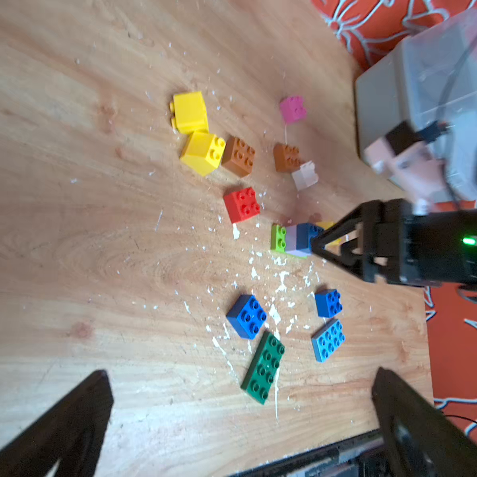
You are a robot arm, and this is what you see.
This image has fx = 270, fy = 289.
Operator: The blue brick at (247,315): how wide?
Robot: 3.8 centimetres.
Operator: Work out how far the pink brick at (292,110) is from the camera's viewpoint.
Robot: 39.6 centimetres.
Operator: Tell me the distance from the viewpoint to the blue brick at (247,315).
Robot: 28.3 centimetres.
